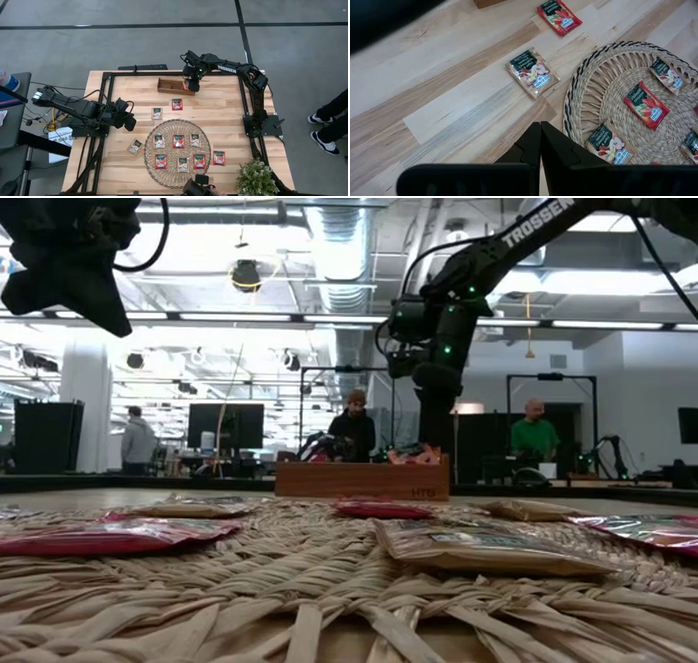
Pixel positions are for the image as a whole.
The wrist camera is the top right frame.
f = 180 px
closer one (the cream sachet near (531,73), point (388,162)) - point (388,162)
point (652,38) distance to camera - 37 cm
depth reading for point (421,26) - 27 cm
distance point (619,140) to the cream sachet near (531,73) - 17 cm
